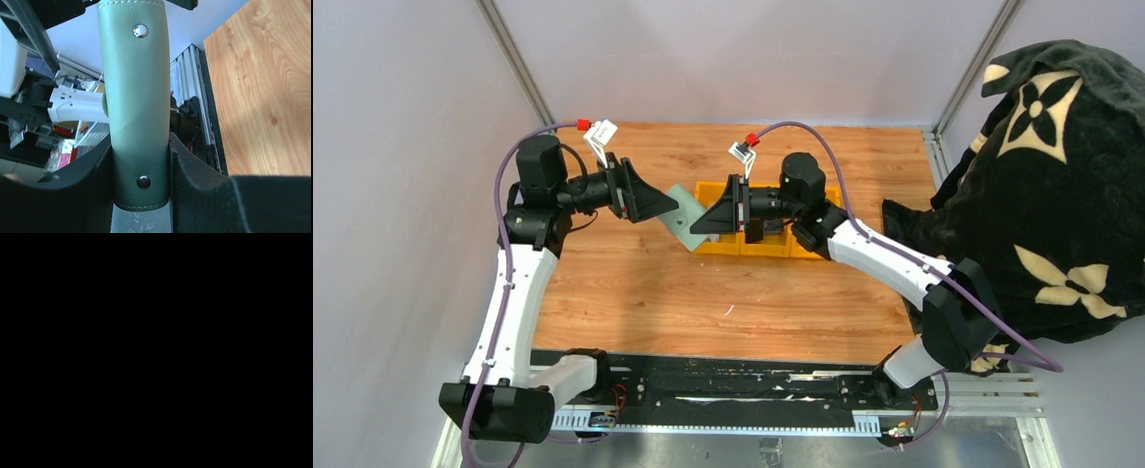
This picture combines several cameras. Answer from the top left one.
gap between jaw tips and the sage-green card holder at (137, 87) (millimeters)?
53 millimetres.
